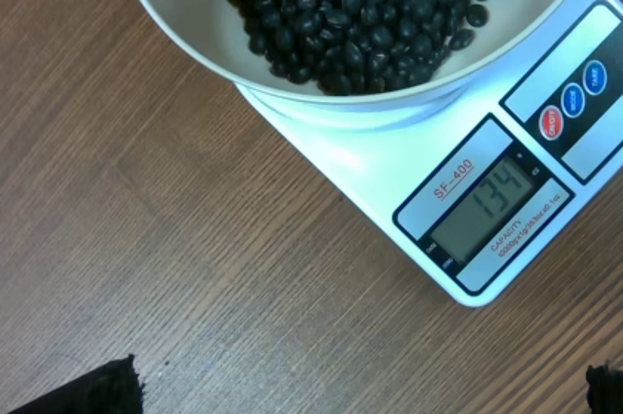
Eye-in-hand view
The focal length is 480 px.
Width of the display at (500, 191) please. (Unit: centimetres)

around 2.2 cm

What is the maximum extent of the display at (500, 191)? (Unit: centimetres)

around 5.1 cm

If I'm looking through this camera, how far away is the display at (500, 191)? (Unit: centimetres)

around 22.3 cm

